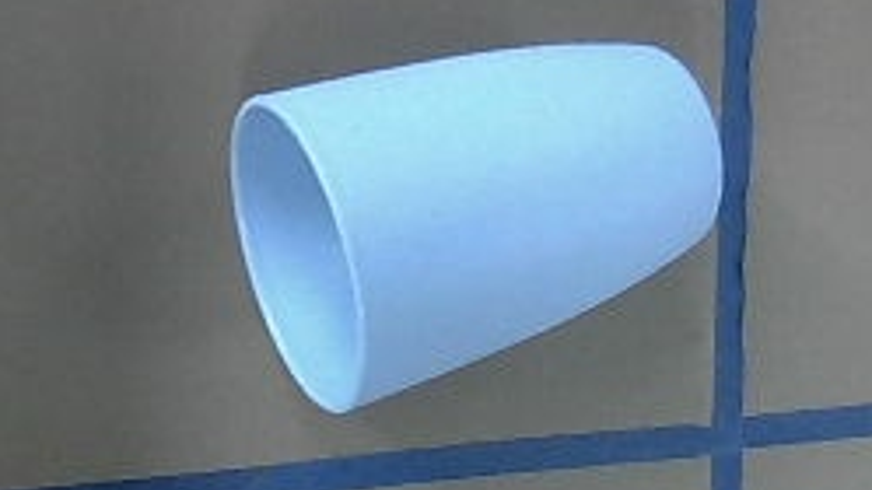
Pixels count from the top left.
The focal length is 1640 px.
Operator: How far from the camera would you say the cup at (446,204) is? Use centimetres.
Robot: 36.6
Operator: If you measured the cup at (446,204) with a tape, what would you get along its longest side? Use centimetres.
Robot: 11.9
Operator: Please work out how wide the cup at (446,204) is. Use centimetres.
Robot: 7.0
